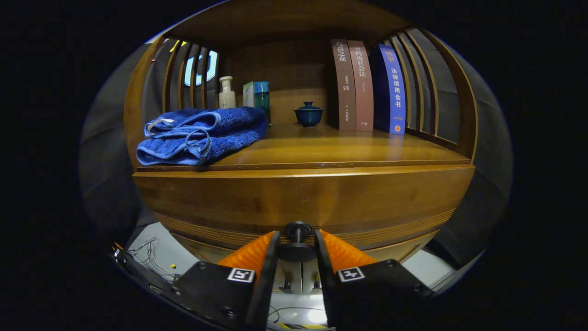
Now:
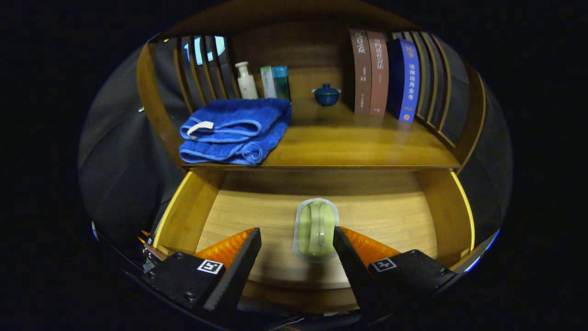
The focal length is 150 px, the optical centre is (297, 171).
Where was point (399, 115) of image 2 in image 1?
[389, 127]
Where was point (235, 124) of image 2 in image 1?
[195, 120]
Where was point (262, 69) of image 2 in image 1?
[245, 86]
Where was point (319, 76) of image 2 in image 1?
[302, 98]
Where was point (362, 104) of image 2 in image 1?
[347, 117]
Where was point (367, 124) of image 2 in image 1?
[354, 135]
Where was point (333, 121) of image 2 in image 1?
[314, 134]
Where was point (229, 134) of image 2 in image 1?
[185, 129]
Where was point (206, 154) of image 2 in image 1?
[158, 152]
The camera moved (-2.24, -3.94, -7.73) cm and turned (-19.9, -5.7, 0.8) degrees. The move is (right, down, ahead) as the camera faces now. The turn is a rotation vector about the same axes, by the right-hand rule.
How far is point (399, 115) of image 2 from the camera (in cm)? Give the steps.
In image 1: (389, 127)
Lens distortion: too large to triangulate
Depth by eye ≈ 26.7 cm
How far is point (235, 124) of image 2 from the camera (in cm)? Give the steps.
In image 1: (195, 120)
Lens distortion: too large to triangulate
Depth by eye ≈ 20.3 cm
